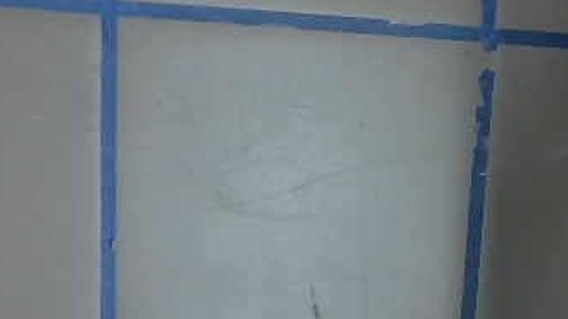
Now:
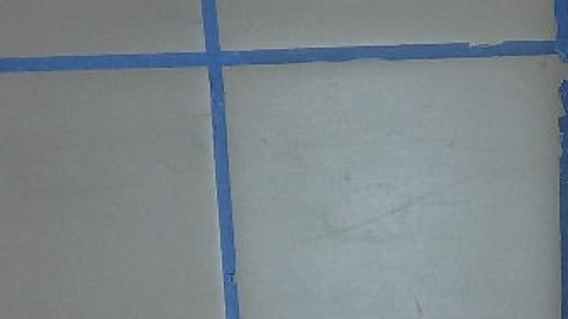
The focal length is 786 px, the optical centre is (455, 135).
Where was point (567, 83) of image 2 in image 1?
[488, 73]
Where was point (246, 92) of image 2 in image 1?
[142, 47]
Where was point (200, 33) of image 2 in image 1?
out of view
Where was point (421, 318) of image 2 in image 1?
[313, 303]
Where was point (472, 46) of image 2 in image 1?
[393, 23]
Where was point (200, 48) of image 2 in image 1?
out of view
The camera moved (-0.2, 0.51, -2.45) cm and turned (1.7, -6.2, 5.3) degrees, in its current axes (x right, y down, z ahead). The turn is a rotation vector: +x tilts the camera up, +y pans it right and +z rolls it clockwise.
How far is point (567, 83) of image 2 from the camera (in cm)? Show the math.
Same point in image 1: (488, 73)
Lens distortion: small
With the camera's turn undone = (488, 73) rotated by (-1.7, 6.2, -5.3) degrees = (569, 89)
Disparity in y = 89 - 83 = 6 px, too small to triangulate
Estimated depth ≈ 52.6 cm
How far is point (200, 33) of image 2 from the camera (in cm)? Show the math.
Same point in image 1: out of view, so can't triangulate
Estimated depth ≈ 54.0 cm
